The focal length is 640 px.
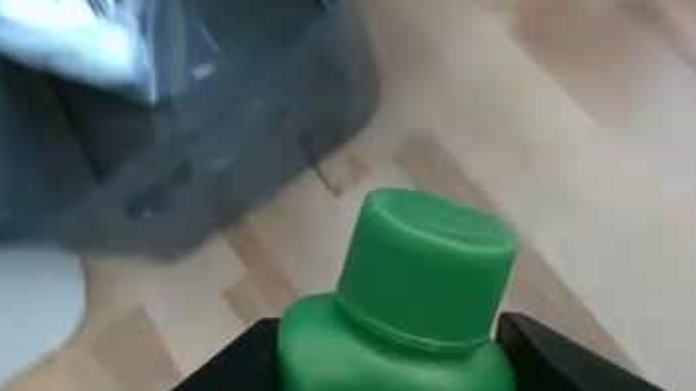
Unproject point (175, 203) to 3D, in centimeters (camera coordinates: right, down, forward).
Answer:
(-5.6, 0.3, 21.0)

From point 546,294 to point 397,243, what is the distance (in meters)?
0.147

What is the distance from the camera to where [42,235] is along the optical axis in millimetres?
181

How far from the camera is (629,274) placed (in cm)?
21.1

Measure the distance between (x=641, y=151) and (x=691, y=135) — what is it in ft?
0.054

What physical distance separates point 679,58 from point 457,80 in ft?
0.248

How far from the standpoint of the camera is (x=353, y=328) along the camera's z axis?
88mm

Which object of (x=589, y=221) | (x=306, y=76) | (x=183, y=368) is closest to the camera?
(x=306, y=76)

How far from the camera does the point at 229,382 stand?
0.079 metres

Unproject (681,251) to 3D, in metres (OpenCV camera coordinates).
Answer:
(0.108, 0.018, 0.209)

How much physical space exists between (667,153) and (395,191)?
0.513ft

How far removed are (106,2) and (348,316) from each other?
21.5cm

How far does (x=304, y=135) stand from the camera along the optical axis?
23.1 cm

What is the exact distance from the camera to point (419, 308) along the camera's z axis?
84 millimetres

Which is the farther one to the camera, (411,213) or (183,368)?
(183,368)

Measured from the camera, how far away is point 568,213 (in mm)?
222

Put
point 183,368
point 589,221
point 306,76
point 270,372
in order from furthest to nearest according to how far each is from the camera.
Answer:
point 183,368, point 589,221, point 306,76, point 270,372

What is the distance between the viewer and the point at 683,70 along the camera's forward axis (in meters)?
0.224

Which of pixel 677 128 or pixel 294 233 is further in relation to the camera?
pixel 294 233

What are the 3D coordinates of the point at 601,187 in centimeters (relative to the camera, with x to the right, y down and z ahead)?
(8.6, -0.3, 22.1)

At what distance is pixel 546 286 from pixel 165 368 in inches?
5.70

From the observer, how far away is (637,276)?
0.210m

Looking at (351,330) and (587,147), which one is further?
(587,147)
